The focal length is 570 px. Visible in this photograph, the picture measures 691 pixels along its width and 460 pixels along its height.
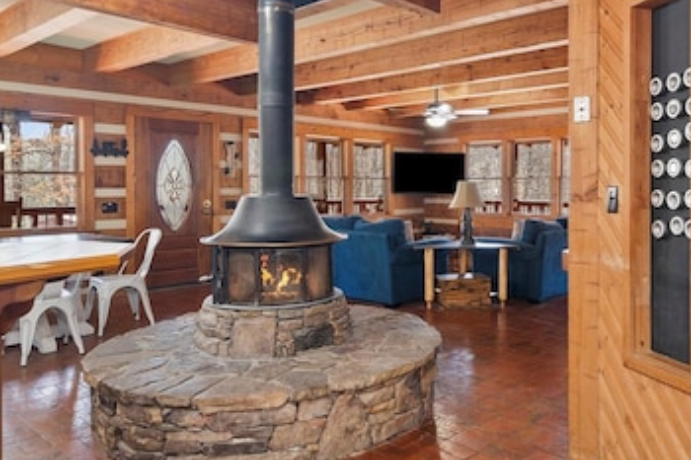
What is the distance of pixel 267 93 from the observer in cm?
352

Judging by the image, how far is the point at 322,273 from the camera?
11.5 ft

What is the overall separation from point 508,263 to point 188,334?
137 inches

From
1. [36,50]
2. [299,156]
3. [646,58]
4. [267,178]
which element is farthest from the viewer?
[299,156]

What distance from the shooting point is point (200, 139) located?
763cm

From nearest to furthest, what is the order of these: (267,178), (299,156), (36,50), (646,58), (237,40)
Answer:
(646,58)
(267,178)
(237,40)
(36,50)
(299,156)

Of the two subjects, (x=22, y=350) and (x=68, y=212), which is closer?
(x=22, y=350)

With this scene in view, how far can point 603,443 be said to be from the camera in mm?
2394

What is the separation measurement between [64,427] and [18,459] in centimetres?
37

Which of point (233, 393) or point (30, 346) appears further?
point (30, 346)

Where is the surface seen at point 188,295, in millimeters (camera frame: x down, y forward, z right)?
(689, 6994, -1680)

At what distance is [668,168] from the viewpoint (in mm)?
2003

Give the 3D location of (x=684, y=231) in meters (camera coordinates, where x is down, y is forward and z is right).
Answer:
(0.01, 1.94, 1.26)

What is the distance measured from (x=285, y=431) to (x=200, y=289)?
4767 mm

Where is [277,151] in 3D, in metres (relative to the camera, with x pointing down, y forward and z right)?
(-0.49, 3.52, -0.38)

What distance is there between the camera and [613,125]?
2192 mm

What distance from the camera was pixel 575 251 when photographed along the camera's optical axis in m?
2.44

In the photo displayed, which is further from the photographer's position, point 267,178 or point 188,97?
point 188,97

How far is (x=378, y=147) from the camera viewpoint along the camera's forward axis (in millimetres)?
10229

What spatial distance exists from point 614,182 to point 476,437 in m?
1.51

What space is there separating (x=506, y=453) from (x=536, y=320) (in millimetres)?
2625

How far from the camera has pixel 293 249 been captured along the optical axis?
11.2 ft

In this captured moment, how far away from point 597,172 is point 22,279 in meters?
2.02
